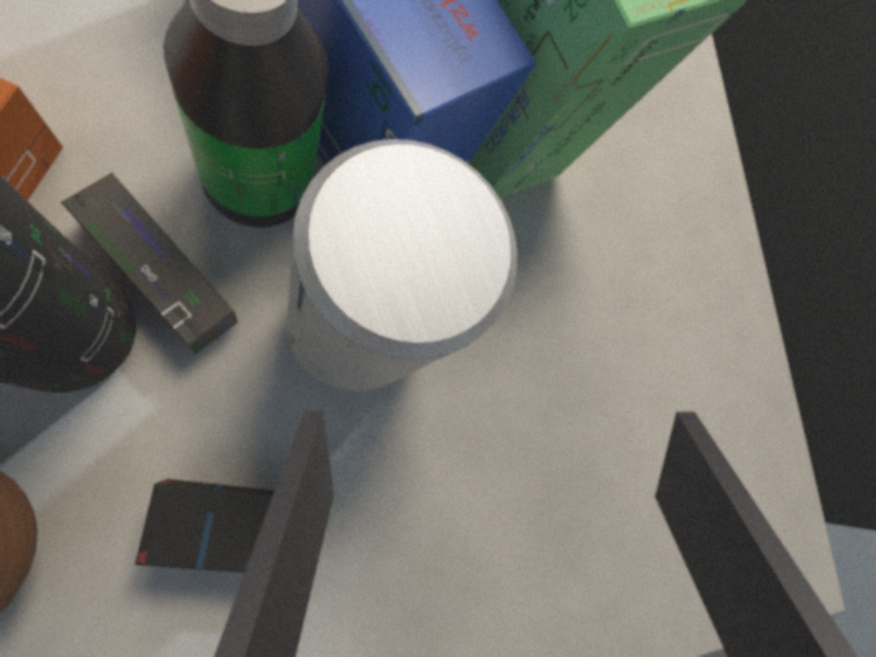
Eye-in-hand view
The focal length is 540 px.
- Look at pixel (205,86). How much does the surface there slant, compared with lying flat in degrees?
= 62
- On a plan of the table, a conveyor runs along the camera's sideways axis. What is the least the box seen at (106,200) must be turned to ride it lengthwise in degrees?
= 47
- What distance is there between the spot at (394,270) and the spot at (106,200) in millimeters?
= 151
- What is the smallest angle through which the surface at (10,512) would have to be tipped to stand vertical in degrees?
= 13
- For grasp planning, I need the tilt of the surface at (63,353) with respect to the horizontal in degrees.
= 90
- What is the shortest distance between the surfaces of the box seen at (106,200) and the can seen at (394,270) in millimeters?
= 21
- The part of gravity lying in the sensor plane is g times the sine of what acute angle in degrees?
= 20
